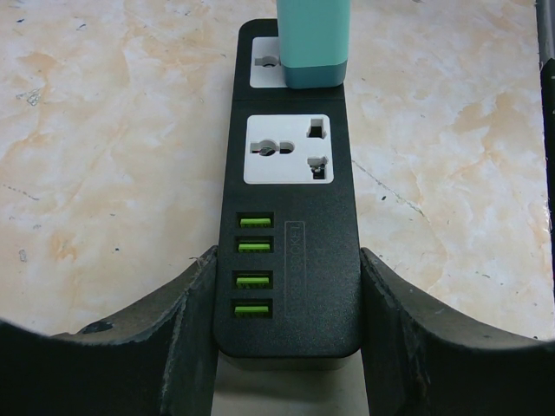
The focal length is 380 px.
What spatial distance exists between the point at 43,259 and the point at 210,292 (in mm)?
84

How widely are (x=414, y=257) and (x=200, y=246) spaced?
0.308ft

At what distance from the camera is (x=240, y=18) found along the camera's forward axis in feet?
0.762

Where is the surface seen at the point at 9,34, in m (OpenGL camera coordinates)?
(-0.150, 0.097, -0.213)

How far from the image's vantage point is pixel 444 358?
6.1 centimetres

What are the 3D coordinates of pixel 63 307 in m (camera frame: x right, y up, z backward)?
(-0.082, -0.038, -0.145)

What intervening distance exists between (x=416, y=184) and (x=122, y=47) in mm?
178

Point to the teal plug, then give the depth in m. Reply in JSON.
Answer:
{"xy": [314, 39], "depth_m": 0.142}

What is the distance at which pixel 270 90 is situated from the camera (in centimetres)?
16.1

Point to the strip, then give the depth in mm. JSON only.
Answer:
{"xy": [288, 199], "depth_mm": 136}

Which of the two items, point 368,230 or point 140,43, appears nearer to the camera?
point 368,230

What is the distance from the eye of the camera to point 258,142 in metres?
0.149

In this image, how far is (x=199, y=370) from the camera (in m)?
0.101

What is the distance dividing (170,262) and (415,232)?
0.358ft

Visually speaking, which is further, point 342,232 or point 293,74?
point 293,74

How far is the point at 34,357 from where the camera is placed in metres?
0.042

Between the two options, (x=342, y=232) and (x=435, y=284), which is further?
(x=435, y=284)

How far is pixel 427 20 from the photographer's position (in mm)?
245

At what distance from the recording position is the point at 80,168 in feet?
0.573
